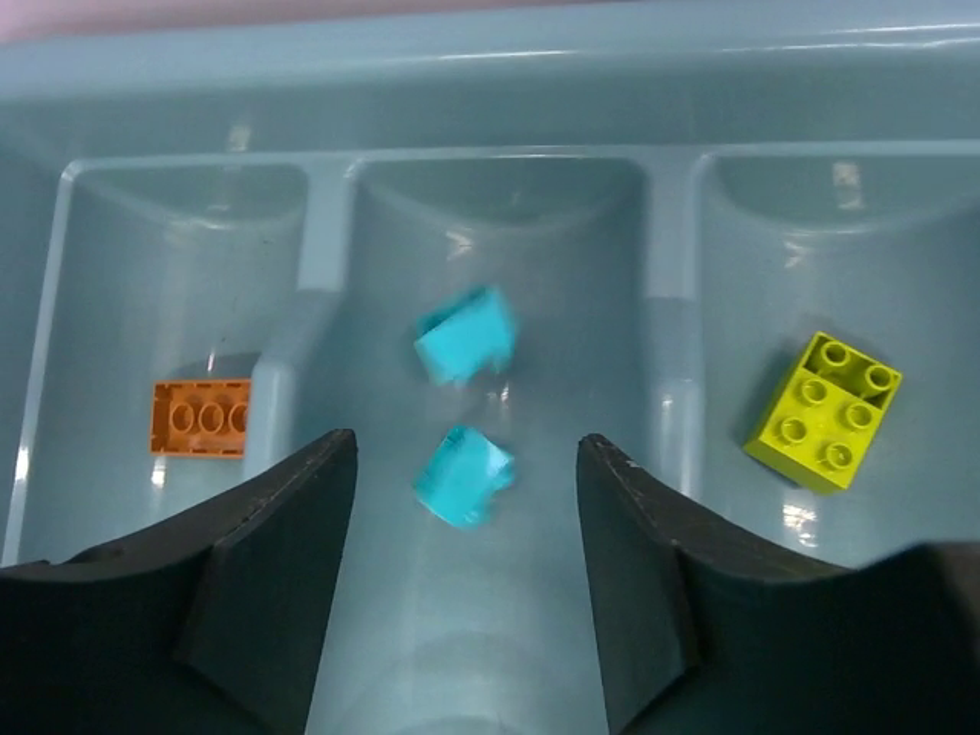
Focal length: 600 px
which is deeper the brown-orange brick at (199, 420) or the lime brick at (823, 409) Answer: Of the brown-orange brick at (199, 420) and the lime brick at (823, 409), the more remote from the camera is the brown-orange brick.
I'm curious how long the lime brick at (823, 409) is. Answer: Taking its longest dimension, the lime brick at (823, 409) measures about 50 mm.
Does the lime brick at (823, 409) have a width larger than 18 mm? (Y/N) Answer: Y
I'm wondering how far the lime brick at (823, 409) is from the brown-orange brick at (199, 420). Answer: The 3D distance between the brown-orange brick at (199, 420) and the lime brick at (823, 409) comes to 236 mm.
